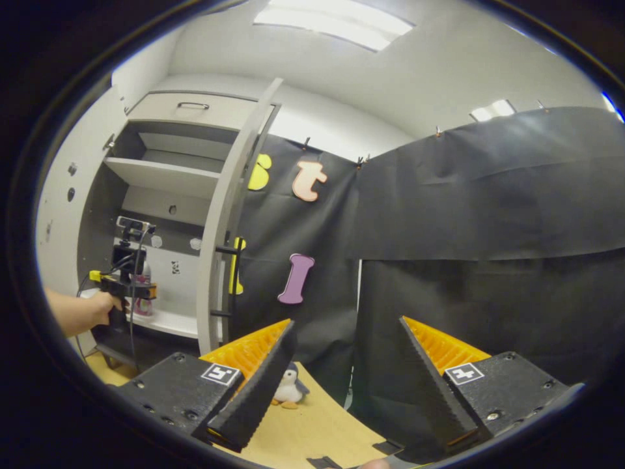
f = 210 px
(1) Check whether the spot at x=336, y=194 lies at a greater depth than the spot at x=444, y=379.
Solution: yes
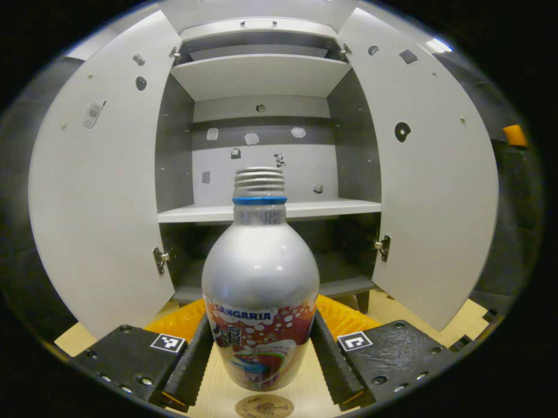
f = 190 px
(2) Check whether the spot at x=158, y=98 lies at a greater depth than the silver bottle at x=260, y=267.
Solution: yes
